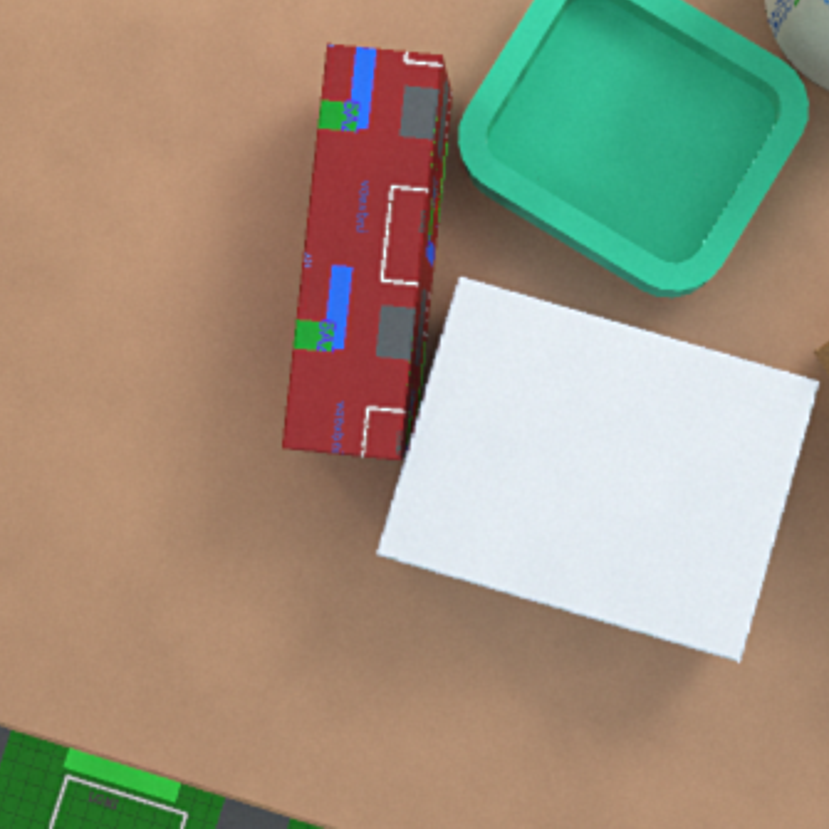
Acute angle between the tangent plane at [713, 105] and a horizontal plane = 0°
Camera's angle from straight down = 6°
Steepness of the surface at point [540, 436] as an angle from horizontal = 0°
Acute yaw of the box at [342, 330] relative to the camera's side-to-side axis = 84°
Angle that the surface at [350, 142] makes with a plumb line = 90°
